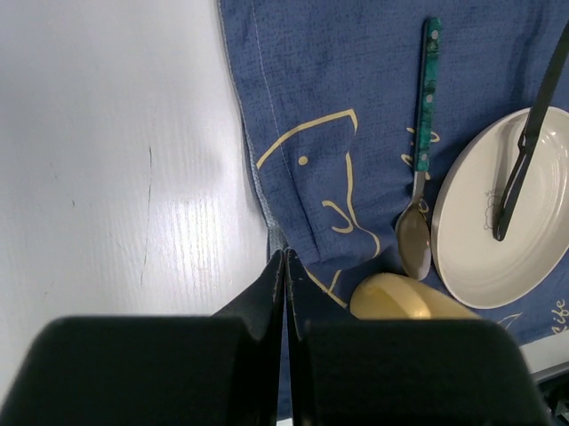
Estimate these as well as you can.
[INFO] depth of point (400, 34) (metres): 0.250
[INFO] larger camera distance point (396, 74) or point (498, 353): point (396, 74)
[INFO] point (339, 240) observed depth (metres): 0.274
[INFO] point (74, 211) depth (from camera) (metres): 0.214
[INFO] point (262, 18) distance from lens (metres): 0.214
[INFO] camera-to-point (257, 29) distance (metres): 0.216
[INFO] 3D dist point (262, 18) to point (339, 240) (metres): 0.166
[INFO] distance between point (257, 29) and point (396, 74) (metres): 0.111
